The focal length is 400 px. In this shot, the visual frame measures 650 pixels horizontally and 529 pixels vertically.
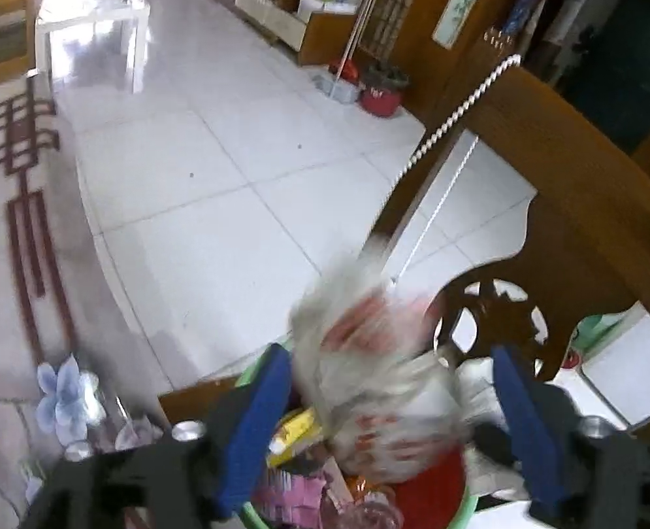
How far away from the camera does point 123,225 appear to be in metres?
1.223

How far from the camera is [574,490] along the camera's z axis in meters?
0.059

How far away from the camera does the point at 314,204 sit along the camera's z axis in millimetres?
1509

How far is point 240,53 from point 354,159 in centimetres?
112.3

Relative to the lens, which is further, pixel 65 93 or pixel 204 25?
pixel 204 25

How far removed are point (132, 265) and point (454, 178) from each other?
1502 mm

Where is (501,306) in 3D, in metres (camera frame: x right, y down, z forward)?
(0.179, 0.044, 0.383)

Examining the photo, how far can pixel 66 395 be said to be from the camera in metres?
0.227

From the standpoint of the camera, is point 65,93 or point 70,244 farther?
point 65,93

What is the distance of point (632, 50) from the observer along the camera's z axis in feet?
7.464

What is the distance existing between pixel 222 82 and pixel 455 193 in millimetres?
1325

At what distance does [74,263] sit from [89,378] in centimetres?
10.4

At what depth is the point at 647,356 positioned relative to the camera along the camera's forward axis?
1110 mm

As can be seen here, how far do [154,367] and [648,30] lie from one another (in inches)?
154.95

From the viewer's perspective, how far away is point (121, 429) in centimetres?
22.6

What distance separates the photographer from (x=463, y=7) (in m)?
1.654

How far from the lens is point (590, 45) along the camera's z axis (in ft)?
8.270

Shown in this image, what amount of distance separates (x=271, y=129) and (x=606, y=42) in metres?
2.974

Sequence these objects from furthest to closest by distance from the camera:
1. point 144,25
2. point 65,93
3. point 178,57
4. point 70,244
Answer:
point 178,57 > point 65,93 > point 144,25 > point 70,244

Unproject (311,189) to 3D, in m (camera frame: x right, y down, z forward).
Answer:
(-0.057, -0.289, 1.558)

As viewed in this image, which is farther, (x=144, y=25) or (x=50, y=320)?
(x=144, y=25)

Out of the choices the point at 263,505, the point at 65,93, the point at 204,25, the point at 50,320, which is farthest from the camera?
the point at 204,25

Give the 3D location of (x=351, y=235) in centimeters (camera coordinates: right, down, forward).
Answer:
(9.4, -10.4, 145.4)
